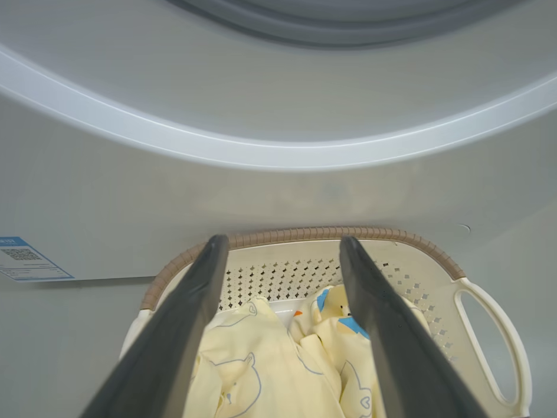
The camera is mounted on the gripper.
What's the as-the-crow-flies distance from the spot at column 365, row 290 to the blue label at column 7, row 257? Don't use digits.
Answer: thirty-six centimetres
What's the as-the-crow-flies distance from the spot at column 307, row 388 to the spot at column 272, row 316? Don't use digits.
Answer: eight centimetres
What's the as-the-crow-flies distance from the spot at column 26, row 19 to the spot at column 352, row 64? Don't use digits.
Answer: sixteen centimetres
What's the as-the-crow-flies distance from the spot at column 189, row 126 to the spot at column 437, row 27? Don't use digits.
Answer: fifteen centimetres
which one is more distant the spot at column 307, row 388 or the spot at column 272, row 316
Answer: the spot at column 272, row 316
